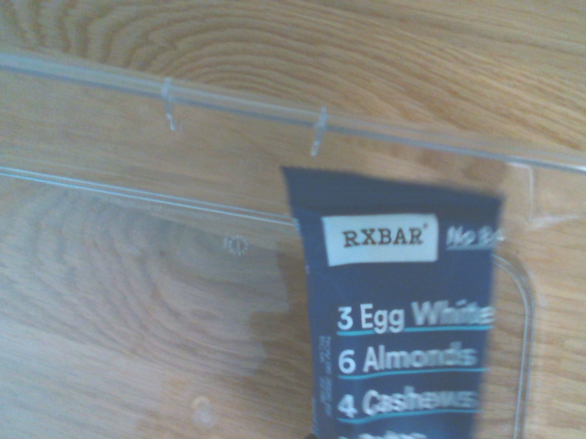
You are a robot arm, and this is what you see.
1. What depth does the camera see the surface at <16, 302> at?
approx. 21.1 cm
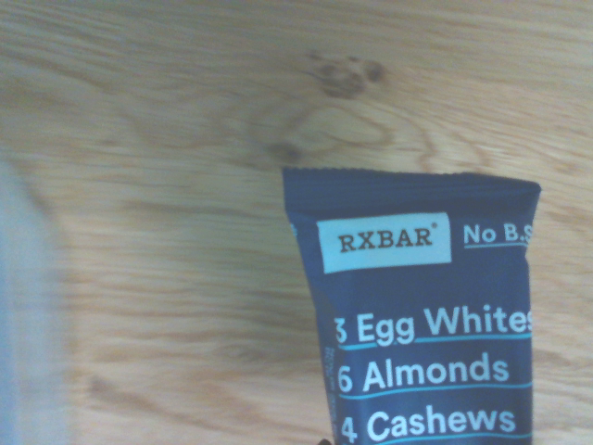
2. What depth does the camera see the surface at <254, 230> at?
approx. 21.8 cm
